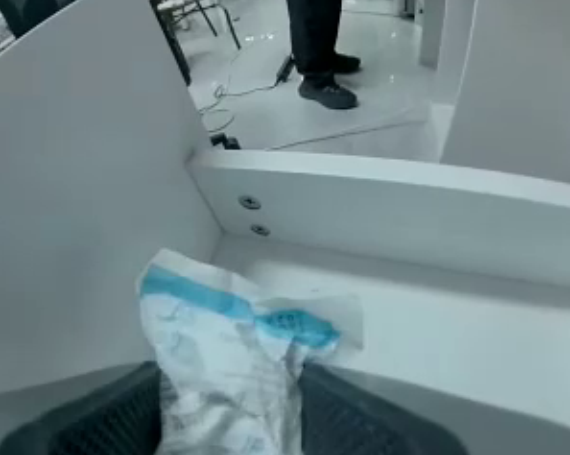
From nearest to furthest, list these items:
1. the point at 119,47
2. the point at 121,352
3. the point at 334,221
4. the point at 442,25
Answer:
the point at 119,47
the point at 121,352
the point at 334,221
the point at 442,25

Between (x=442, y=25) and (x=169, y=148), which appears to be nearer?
(x=169, y=148)

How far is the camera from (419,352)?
0.546ft

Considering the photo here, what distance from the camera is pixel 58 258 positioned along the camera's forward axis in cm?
9.2

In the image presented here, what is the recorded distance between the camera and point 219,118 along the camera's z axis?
1.303 meters

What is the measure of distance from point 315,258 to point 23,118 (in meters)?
0.186

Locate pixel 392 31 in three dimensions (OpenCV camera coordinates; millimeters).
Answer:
(712, -1204, 1598)

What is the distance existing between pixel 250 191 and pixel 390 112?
116.8 centimetres

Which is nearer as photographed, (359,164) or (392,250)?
(359,164)

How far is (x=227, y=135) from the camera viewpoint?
121.5cm

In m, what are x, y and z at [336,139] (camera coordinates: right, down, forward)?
(0.206, -0.339, 1.105)

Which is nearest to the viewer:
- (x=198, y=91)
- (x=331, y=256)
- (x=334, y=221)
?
(x=334, y=221)

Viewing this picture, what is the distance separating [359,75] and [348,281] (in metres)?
1.426

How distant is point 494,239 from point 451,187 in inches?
1.92

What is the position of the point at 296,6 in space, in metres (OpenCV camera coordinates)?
(0.072, -0.822, 0.935)

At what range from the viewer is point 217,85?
4.898 feet

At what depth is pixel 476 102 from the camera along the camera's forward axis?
65.4cm

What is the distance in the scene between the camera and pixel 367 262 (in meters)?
0.200

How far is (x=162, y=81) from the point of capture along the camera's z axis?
13.5 cm

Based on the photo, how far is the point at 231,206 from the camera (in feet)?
0.647

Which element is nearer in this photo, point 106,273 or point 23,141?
point 23,141

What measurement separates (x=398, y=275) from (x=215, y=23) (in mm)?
2584

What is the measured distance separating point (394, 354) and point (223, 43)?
7.385 ft
